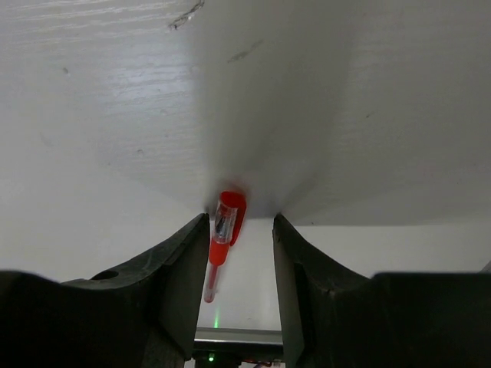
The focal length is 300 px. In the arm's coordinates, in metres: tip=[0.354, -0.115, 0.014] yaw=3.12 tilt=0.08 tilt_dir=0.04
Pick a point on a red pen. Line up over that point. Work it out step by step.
Red pen: pixel (232, 205)
Spot straight below the gripper: (240, 220)
Error right in the picture ≈ -0.002 m
Error up in the picture ≈ 0.019 m
Picture right, in the arm's axes = (cos(yaw), sin(yaw)) = (cos(3.12), sin(3.12)) = (-1.000, 0.022)
Picture up, in the arm's axes = (-sin(yaw), cos(yaw)) = (-0.022, -1.000)
Move = error right × picture right + error up × picture up = -0.002 × (-1.000, 0.022) + 0.019 × (-0.022, -1.000) = (0.002, -0.019) m
Target = tip + move = (0.354, -0.115) + (0.002, -0.019) = (0.356, -0.134) m
Length of the move = √(0.002² + (-0.019)²) = 0.019 m
Already lined up (within 0.02 m)? 0.019 < 0.02, so yes
